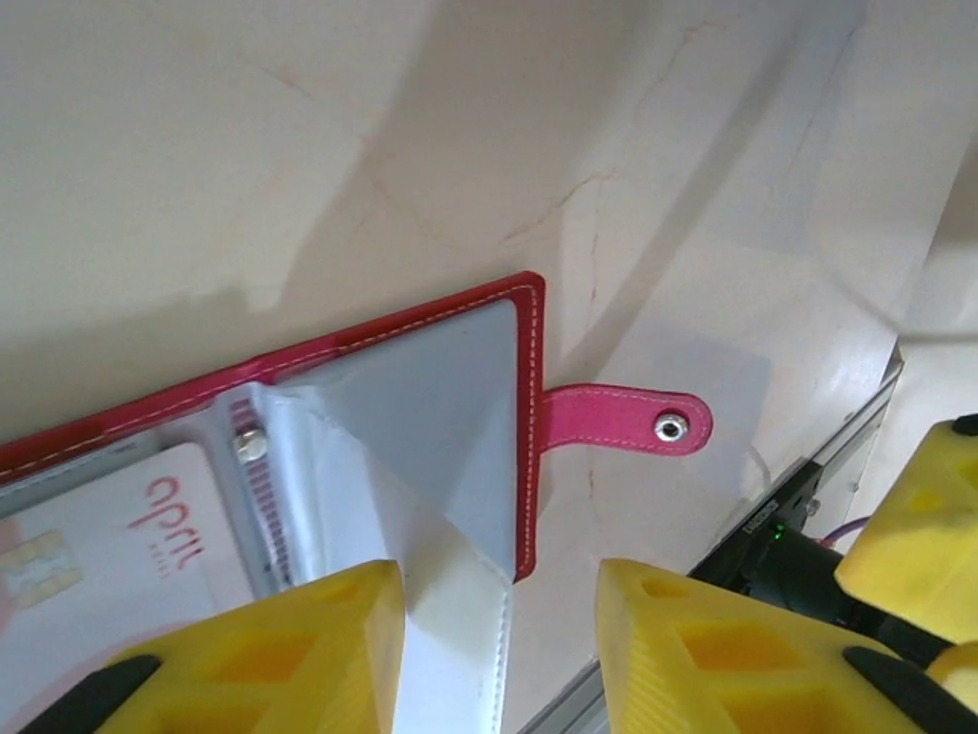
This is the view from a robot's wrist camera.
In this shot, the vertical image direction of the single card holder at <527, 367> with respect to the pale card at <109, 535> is up.
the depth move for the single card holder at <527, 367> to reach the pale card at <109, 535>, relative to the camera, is closer
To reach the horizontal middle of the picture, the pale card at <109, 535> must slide right.
